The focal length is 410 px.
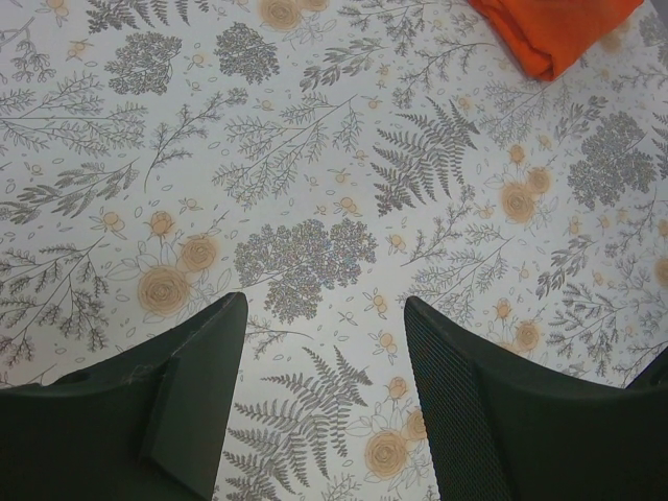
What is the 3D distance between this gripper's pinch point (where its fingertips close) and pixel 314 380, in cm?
22.2

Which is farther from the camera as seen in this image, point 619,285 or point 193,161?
point 619,285

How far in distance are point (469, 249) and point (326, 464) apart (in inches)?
9.57

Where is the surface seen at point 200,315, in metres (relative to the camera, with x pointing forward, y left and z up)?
(0.117, 0.036, -0.018)

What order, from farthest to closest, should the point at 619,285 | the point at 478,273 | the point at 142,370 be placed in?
the point at 619,285
the point at 478,273
the point at 142,370

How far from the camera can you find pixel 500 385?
70 mm

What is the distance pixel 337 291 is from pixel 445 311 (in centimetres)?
11.0

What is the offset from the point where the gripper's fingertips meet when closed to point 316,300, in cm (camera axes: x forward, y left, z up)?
(21.4, 0.7, -2.2)

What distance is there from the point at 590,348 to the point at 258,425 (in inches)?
14.07

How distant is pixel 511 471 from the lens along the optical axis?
6.7 centimetres

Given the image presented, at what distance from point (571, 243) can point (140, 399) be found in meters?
0.490

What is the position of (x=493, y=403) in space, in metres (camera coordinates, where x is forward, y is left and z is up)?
(0.071, -0.029, -0.026)

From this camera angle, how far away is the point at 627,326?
0.455 metres

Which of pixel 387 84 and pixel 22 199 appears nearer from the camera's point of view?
pixel 22 199

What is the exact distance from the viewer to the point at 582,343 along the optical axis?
43.4 centimetres

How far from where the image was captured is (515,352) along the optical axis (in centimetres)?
41.0

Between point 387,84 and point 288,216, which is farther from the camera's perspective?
point 387,84

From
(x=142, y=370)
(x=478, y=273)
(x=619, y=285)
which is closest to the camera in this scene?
(x=142, y=370)

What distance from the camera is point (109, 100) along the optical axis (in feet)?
1.120

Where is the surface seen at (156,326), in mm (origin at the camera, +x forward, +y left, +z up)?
(325, 135, -57)

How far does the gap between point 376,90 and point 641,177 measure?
0.354 m

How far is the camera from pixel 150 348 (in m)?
0.093

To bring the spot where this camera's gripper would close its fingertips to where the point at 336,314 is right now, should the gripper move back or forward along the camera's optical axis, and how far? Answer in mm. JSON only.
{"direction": "forward", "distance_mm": 216}

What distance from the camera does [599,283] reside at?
453 millimetres

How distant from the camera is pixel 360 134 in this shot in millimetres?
401

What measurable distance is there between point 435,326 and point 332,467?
0.938 ft

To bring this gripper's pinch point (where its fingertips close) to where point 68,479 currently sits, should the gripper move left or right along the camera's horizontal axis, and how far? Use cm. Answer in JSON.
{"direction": "left", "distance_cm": 3.4}
